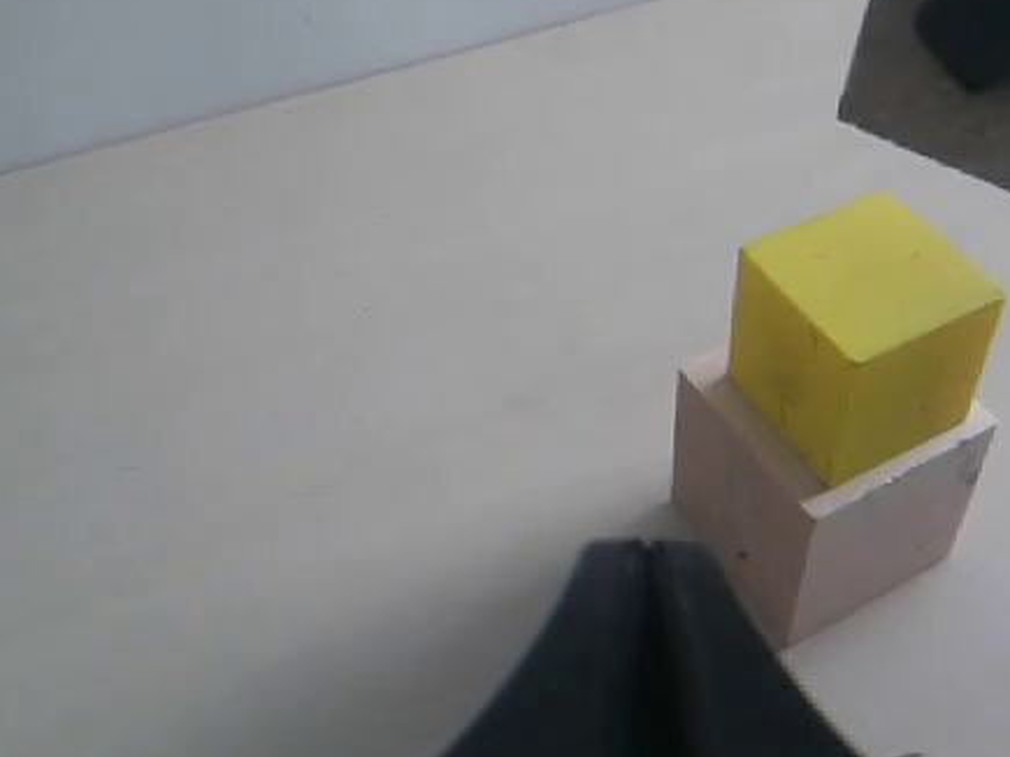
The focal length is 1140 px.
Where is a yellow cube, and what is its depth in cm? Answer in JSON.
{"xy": [864, 321], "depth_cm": 33.6}
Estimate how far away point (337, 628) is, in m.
0.416
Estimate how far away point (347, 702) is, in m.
0.395
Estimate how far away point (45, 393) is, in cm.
49.2
